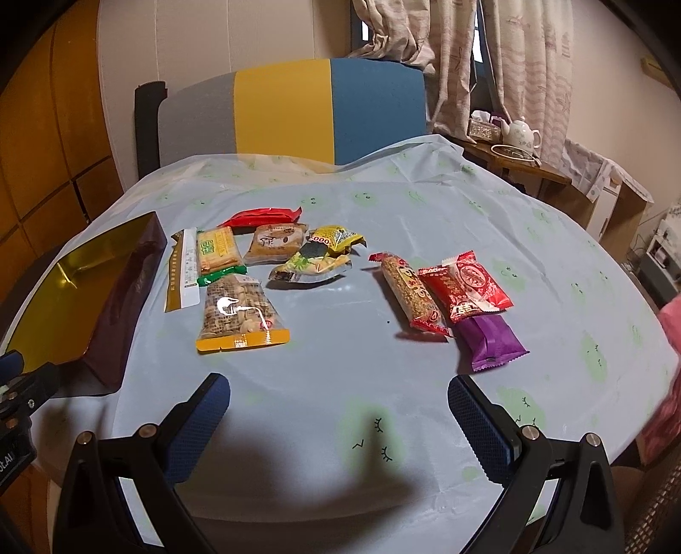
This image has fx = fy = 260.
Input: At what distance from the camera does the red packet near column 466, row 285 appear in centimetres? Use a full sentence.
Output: The distance from the camera to the red packet near column 466, row 285 is 24.6cm.
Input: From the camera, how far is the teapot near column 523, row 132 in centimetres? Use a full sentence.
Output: The depth of the teapot near column 523, row 132 is 72.3cm.
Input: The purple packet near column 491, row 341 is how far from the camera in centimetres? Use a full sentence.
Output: Looking through the camera, the purple packet near column 491, row 341 is about 17.8cm away.
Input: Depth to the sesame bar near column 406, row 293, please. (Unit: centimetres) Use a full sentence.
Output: The sesame bar near column 406, row 293 appears at a camera distance of 22.8cm.
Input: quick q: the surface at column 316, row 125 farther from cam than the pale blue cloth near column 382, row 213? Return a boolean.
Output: true
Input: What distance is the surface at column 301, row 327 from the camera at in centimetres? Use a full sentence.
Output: Seen from the camera, the surface at column 301, row 327 lies at a depth of 22.9cm.
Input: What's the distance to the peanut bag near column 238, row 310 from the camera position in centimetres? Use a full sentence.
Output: The range from the camera to the peanut bag near column 238, row 310 is 21.1cm.
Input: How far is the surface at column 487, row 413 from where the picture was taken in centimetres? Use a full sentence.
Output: From the lens, the surface at column 487, row 413 is about 7.3cm away.
